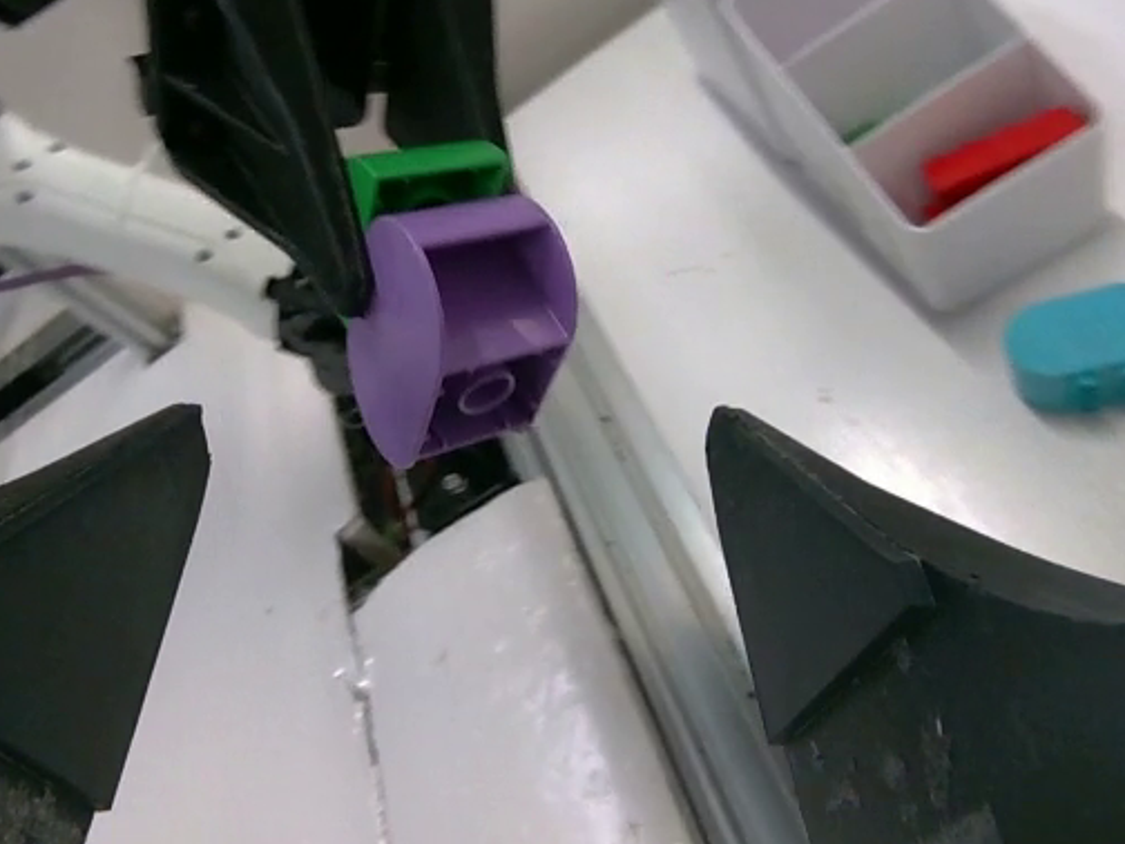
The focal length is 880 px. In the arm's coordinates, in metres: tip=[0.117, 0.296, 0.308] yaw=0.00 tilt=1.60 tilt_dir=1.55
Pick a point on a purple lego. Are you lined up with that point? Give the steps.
Purple lego: at (460, 340)
Where the gripper would land if lowered vertically: (880, 802)
Offset right in the image ≈ -0.002 m
Offset up in the image ≈ 0.024 m
Image right, in the arm's axes = (cos(yaw), sin(yaw)) = (cos(0.00), sin(0.00)) = (1.000, 0.000)
Image up, in the arm's axes = (-sin(yaw), cos(yaw)) = (0.000, 1.000)
Move = offset right × image right + offset up × image up = -0.002 × (1.000, 0.000) + 0.024 × (0.000, 1.000) = (-0.002, 0.024) m
New position = tip + move = (0.117, 0.296) + (-0.002, 0.024) = (0.115, 0.320) m
Distance to move = √((-0.002)² + 0.024²) = 0.024 m
Lined up (within 0.02 m)? 0.024 ≥ 0.02, so no
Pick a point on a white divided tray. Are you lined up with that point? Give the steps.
White divided tray: at (829, 45)
Where the gripper would land if lowered vertically: (880, 802)
Offset right in the image ≈ 0.089 m, after correcting for the viewing angle (in raw pixels, the point is left of the landing spot)
Offset up in the image ≈ 0.295 m
Image right, in the arm's axes = (cos(yaw), sin(yaw)) = (cos(0.00), sin(0.00)) = (1.000, 0.000)
Image up, in the arm's axes = (-sin(yaw), cos(yaw)) = (0.000, 1.000)
Move = offset right × image right + offset up × image up = 0.089 × (1.000, 0.000) + 0.295 × (0.000, 1.000) = (0.089, 0.295) m
New position = tip + move = (0.117, 0.296) + (0.089, 0.295) = (0.206, 0.591) m
Distance to move = √(0.089² + 0.295²) = 0.308 m
Lined up (within 0.02 m)? 0.308 ≥ 0.02, so no
